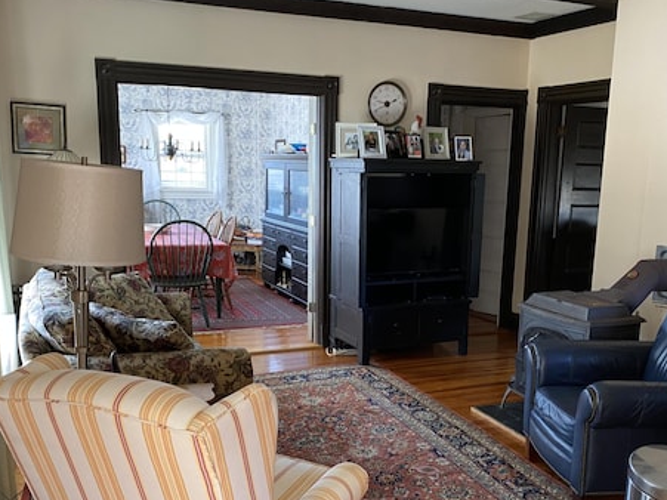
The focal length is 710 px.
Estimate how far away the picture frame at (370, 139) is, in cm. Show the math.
Edge pixels: (372, 123), (372, 158)
Physical size ~ 27.4 cm
Apparent size = 158 - 123 = 35 px
Depth = focal length * physical size / apparent size = 710 * 27.4 / 35 = 555.8 cm
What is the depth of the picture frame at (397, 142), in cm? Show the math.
Edge pixels: (396, 126), (396, 158)
Physical size ~ 25.8 cm
Apparent size = 158 - 126 = 32 px
Depth = focal length * physical size / apparent size = 710 * 25.8 / 32 = 572.4 cm
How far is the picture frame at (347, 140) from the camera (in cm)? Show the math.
Edge pixels: (347, 123), (347, 157)
Physical size ~ 27.6 cm
Apparent size = 157 - 123 = 34 px
Depth = focal length * physical size / apparent size = 710 * 27.6 / 34 = 576.4 cm
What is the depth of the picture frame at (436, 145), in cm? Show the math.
Edge pixels: (436, 126), (436, 160)
Physical size ~ 27.8 cm
Apparent size = 160 - 126 = 34 px
Depth = focal length * physical size / apparent size = 710 * 27.8 / 34 = 580.5 cm
